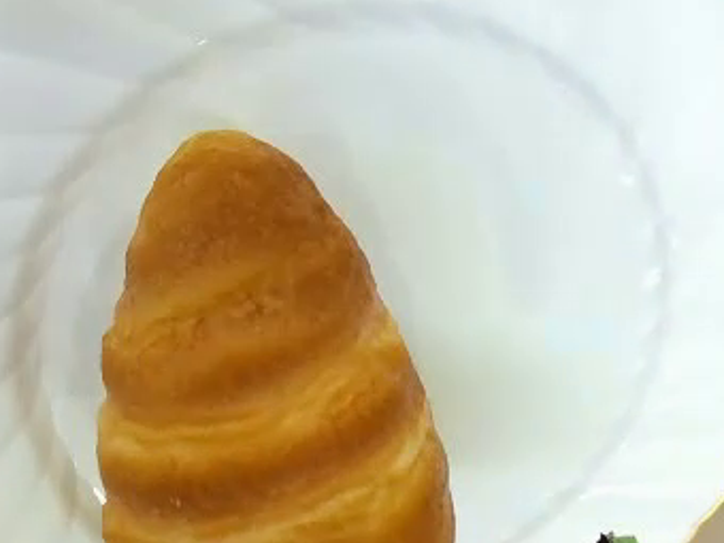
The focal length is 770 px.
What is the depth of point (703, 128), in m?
0.14
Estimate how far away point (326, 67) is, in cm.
12.9
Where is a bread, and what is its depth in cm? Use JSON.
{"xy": [275, 469], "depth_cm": 12.5}
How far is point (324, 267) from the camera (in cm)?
12.3
